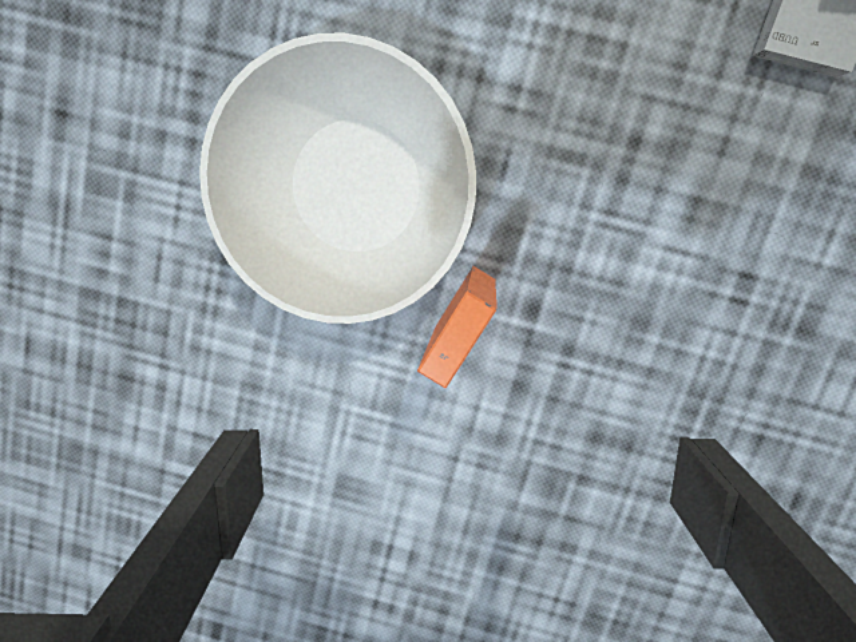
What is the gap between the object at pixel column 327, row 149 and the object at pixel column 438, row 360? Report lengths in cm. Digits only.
1
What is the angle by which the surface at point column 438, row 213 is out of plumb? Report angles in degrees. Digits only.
40
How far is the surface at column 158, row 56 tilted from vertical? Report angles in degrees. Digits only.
90
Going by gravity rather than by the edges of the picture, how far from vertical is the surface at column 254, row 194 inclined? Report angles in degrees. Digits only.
36
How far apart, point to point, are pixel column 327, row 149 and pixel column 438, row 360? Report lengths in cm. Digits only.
12
